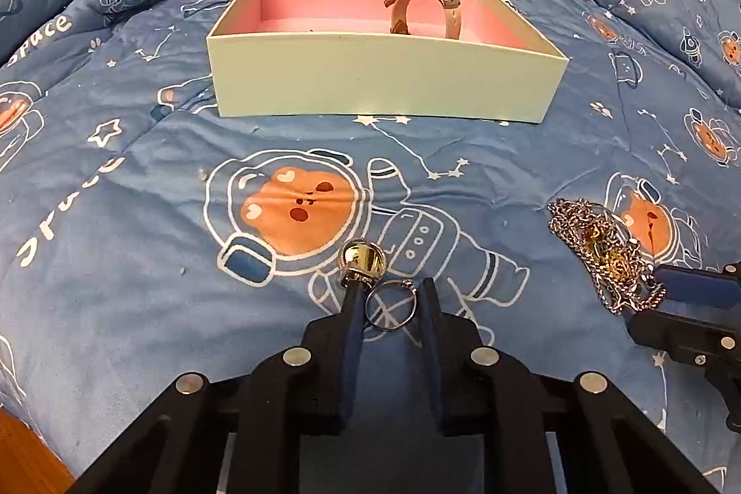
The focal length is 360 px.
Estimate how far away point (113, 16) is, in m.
0.234
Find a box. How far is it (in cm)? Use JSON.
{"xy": [382, 85], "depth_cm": 18.1}
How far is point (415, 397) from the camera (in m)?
0.097
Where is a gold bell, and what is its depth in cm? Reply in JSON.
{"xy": [362, 262], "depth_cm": 12.8}
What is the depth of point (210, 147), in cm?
15.6
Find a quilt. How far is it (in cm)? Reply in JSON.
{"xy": [103, 271], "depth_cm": 10.0}
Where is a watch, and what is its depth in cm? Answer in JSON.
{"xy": [425, 6], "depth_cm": 28.7}
